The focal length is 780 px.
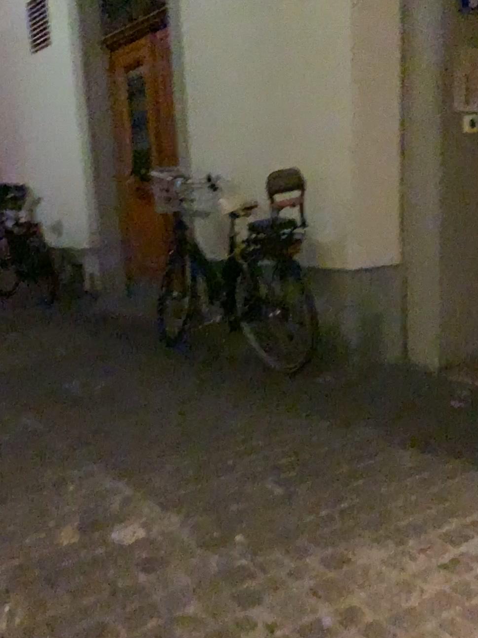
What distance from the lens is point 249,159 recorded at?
4.69m

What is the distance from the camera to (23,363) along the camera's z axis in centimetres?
468

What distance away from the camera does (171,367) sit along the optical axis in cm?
437

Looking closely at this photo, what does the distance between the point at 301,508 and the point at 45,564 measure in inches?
33.3

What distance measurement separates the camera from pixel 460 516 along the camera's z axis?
248 centimetres

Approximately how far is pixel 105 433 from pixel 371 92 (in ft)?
7.03

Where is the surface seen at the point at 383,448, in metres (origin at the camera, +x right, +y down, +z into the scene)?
(0.57, 0.52, 3.08)

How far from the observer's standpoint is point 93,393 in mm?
4012

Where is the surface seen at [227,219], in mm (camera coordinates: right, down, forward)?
(-68, -590, 4663)

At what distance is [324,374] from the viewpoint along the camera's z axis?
4.02 metres

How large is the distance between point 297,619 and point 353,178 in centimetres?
257

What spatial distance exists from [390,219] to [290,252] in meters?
0.59

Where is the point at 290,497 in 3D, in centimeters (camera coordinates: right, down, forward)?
(18, 62, 271)

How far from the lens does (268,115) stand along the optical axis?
449 centimetres

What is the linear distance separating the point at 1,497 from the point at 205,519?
0.79 meters

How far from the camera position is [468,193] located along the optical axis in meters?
4.07

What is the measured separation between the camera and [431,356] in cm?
405
